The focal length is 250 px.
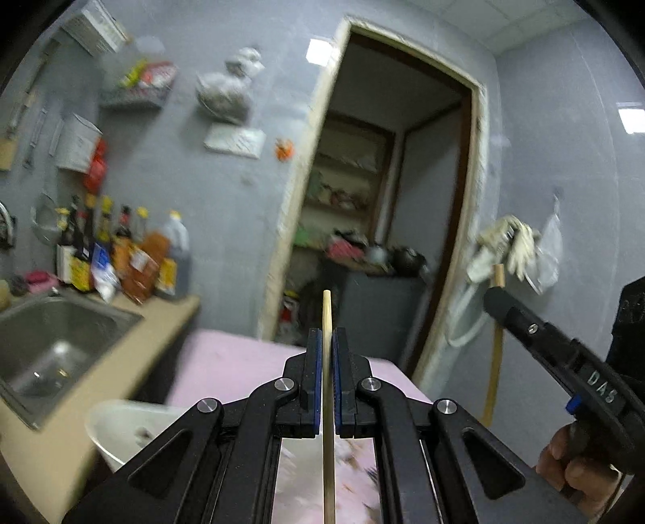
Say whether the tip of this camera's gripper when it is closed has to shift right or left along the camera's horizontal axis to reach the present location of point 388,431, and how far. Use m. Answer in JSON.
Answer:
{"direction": "right", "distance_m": 0.019}

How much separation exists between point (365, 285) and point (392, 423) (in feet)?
3.84

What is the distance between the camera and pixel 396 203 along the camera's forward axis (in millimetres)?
1919

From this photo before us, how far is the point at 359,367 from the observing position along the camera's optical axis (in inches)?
3.91

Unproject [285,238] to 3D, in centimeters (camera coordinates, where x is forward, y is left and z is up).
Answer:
(75.3, 11.9, 10.3)

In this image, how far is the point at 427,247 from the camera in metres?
1.40

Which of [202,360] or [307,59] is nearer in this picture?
[202,360]

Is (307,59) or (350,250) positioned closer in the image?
(307,59)

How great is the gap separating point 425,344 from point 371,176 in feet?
5.17

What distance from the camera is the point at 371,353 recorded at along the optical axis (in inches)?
51.78

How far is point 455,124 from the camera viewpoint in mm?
1192

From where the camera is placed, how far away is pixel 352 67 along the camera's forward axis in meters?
1.31

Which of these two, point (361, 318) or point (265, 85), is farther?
point (361, 318)

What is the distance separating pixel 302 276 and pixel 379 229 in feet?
2.52

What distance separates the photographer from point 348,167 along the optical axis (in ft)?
6.59

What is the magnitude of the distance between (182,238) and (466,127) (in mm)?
1267

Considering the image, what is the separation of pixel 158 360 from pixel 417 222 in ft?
5.22

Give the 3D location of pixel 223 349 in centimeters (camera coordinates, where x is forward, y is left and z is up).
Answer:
(45.5, 20.4, -15.6)

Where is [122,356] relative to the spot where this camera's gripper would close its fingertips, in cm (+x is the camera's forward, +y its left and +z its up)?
(18.6, 36.1, -11.6)

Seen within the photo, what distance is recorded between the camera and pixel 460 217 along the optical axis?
3.059ft

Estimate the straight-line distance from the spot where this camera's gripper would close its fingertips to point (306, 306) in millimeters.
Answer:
1651

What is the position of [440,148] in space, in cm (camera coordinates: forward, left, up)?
(135.7, -77.3, 82.1)

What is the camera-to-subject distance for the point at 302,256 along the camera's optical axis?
209.6 centimetres

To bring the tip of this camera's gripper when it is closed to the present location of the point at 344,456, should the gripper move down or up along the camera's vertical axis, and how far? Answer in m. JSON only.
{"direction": "down", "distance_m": 0.215}

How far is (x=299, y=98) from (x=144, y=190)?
1.910 ft

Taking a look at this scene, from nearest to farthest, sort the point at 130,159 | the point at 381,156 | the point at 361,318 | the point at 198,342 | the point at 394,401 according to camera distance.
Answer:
1. the point at 394,401
2. the point at 198,342
3. the point at 130,159
4. the point at 361,318
5. the point at 381,156

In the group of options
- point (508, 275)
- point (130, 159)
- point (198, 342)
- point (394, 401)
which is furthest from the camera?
point (508, 275)
